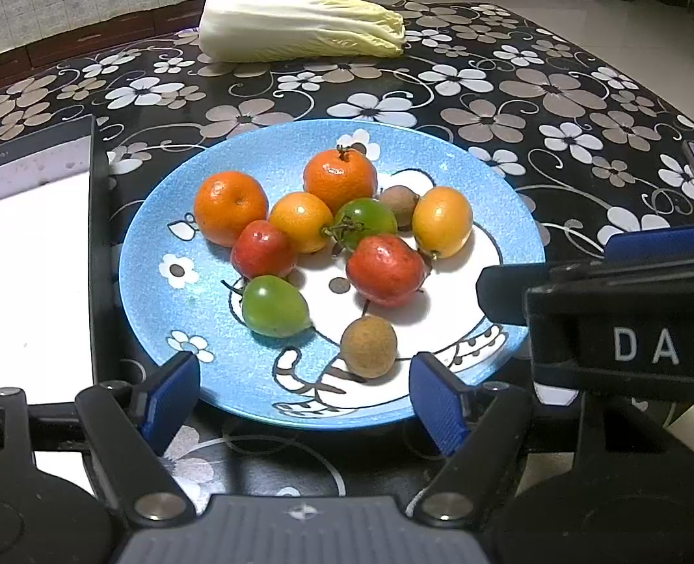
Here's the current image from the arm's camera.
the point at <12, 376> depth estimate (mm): 197
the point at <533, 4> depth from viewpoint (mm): 2222
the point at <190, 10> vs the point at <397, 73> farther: point at <190, 10>
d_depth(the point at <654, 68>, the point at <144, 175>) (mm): 1420
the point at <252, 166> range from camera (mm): 284
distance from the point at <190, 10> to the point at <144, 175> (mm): 1548
